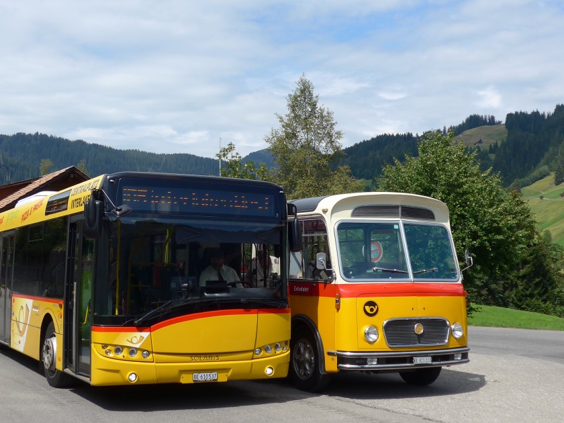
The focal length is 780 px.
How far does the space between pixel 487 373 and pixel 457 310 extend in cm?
276

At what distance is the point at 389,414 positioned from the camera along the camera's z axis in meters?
9.55

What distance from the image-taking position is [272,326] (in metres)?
10.2

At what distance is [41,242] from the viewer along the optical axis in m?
12.4

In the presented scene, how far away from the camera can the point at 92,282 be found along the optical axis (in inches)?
374

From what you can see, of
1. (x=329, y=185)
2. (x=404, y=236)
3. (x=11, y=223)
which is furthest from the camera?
(x=329, y=185)

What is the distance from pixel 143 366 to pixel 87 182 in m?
2.93

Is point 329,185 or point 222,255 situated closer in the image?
point 222,255

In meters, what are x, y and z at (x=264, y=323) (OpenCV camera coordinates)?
(-0.22, 1.44, 10.13)

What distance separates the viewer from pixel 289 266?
11300 mm

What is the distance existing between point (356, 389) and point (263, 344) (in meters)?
2.35

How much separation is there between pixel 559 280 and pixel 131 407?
69.5 metres

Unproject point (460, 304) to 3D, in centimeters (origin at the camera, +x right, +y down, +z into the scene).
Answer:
(251, 131, 1119)

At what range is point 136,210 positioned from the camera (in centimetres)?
955

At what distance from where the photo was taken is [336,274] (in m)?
10.7

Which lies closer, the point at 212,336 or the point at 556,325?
the point at 212,336

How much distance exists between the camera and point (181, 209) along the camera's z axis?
32.1 feet

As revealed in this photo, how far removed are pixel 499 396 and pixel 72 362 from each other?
584 cm

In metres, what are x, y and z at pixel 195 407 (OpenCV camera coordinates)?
(-1.11, 2.51, 10.05)

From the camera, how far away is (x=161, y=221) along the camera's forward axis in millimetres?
9647

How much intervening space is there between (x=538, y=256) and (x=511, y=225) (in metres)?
29.5

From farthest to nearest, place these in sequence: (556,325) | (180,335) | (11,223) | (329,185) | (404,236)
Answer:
(329,185) → (556,325) → (11,223) → (404,236) → (180,335)

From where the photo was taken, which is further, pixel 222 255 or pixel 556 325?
pixel 556 325
